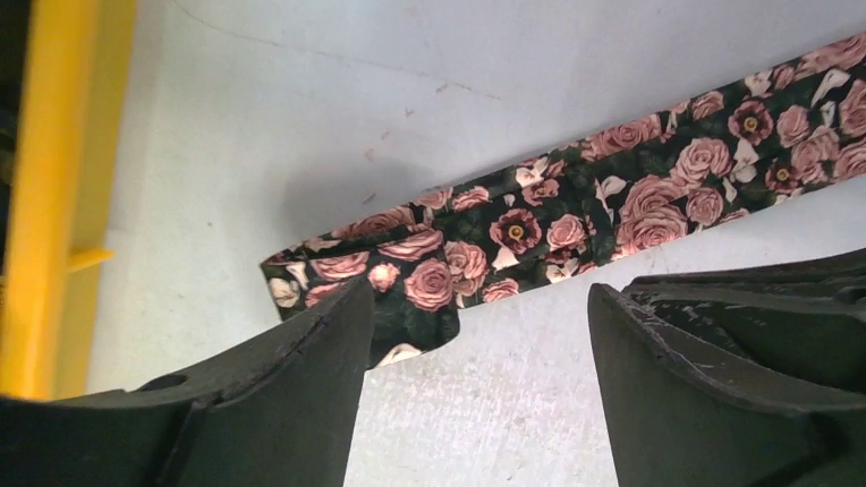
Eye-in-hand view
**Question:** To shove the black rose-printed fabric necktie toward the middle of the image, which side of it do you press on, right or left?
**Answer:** right

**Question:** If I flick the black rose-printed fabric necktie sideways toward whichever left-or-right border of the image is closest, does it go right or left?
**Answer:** right

